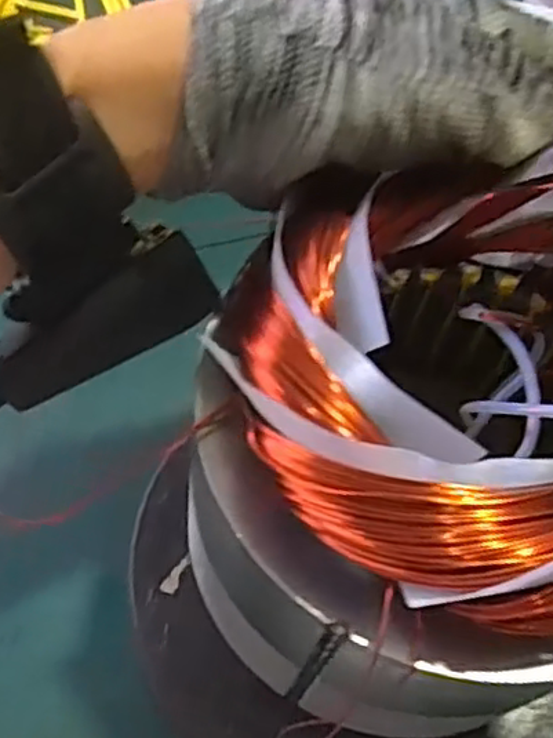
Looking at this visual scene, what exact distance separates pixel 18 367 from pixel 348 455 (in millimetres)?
101

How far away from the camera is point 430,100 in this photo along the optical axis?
0.655 feet

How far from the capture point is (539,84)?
0.675 ft

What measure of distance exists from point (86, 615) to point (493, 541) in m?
0.226

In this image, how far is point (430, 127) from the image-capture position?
0.666ft

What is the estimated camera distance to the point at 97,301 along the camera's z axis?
0.232m

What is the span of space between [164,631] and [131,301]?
16.4 cm

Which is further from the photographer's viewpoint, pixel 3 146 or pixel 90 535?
pixel 90 535

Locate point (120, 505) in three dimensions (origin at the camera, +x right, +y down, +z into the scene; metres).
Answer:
(-0.071, 0.062, 0.369)

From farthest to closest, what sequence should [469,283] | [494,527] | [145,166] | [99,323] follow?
[469,283] > [99,323] > [145,166] > [494,527]

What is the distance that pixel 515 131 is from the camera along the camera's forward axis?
20.6 centimetres

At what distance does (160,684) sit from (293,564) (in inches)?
5.42

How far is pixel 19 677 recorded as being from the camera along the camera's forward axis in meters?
0.343

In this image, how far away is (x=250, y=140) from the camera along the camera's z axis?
0.211 metres

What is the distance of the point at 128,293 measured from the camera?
0.772ft

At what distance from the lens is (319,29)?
199mm

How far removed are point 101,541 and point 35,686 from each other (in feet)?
0.220

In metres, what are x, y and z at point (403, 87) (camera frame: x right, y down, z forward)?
(0.030, -0.067, 0.200)

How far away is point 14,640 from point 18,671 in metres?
0.013

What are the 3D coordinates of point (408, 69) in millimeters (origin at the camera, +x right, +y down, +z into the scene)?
(31, -71, 199)

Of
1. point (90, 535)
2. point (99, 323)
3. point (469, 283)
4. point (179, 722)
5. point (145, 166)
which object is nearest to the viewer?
point (145, 166)

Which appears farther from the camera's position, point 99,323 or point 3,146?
point 99,323

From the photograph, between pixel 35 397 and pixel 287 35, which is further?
pixel 35 397
